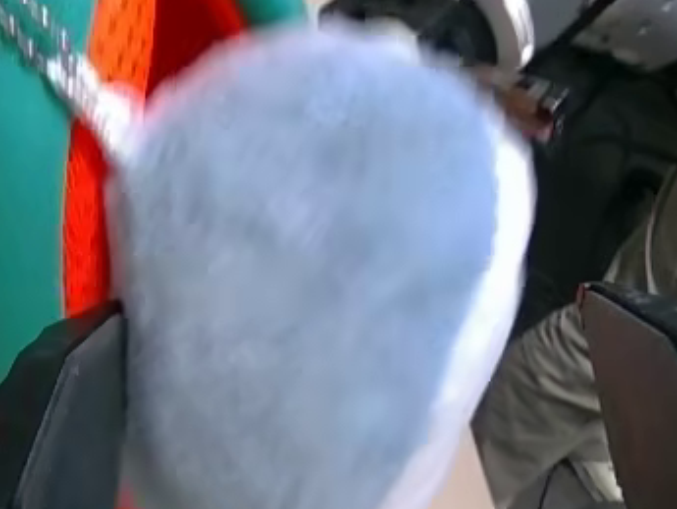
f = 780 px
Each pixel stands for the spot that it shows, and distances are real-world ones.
> Quick check: how far is the point at (148, 346) from the point at (20, 399)? Answer in a sentence.
Taking depth into account, the point at (148, 346) and the point at (20, 399) are 2.9 cm apart.
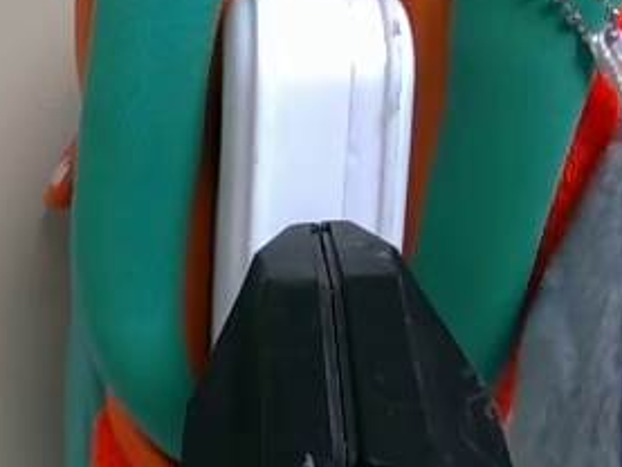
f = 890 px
> Quick check: how far is the case at (313, 140) from the point at (160, 79)? Answer in a sentence.
Taking depth into account, the case at (313, 140) and the point at (160, 79) are 2.7 cm apart.
